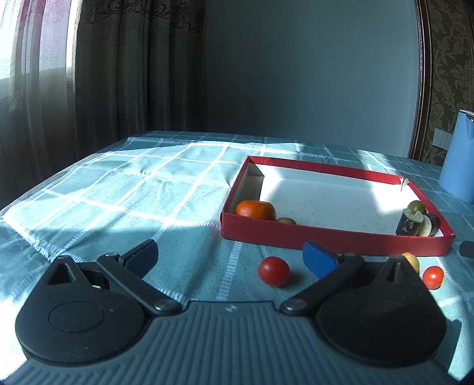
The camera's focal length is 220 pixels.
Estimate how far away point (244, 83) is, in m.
1.173
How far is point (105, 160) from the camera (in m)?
0.445
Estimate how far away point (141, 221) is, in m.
0.253
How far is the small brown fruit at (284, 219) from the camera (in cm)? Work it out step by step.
Actual span: about 1.9 cm
Endpoints: (277, 219), (295, 221)
Span in the image = sqrt((295 - 277)^2 + (221 - 219)^2) = 18 px
Distance from the camera = focal length * actual span / span in the image = 220 * 1.9 / 18 = 23.2 cm
